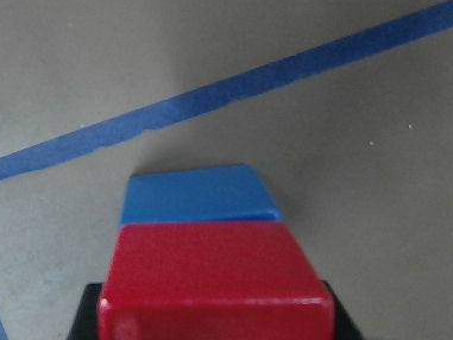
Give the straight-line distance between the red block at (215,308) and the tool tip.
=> 42mm
